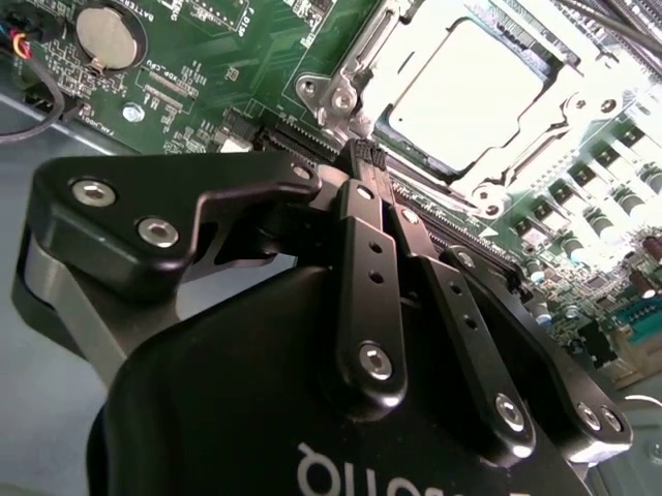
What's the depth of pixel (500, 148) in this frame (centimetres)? About 15.5cm.
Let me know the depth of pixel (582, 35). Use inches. Maybe 5.3in.
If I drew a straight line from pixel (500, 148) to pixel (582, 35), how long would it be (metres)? I get 0.043m.
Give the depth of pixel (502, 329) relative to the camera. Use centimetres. The camera is 10.9cm from pixel (502, 329).
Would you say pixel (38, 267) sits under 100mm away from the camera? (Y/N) Y.
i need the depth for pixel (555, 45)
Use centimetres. Looks like 13.6cm.
